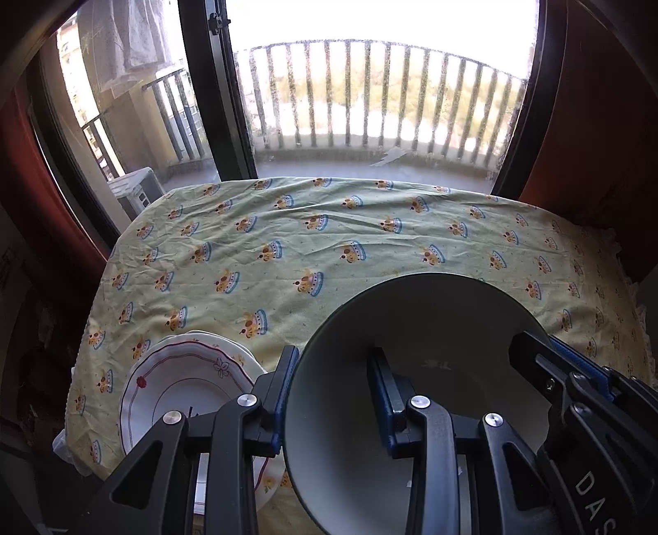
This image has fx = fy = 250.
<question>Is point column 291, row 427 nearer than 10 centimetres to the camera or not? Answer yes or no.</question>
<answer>Yes</answer>
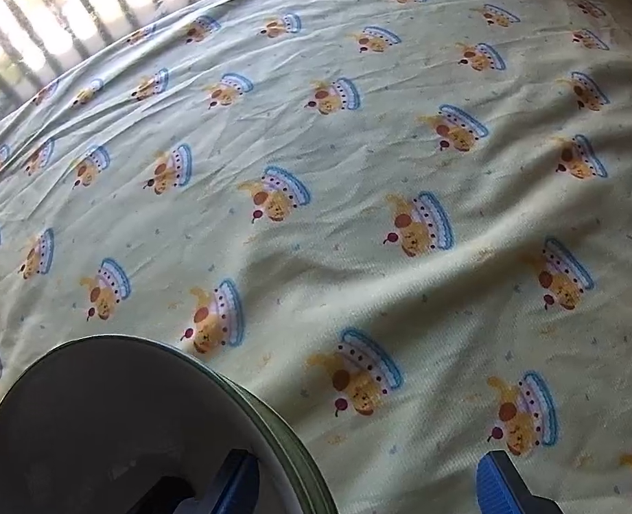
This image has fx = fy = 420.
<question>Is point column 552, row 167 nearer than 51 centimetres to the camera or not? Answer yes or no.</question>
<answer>Yes</answer>
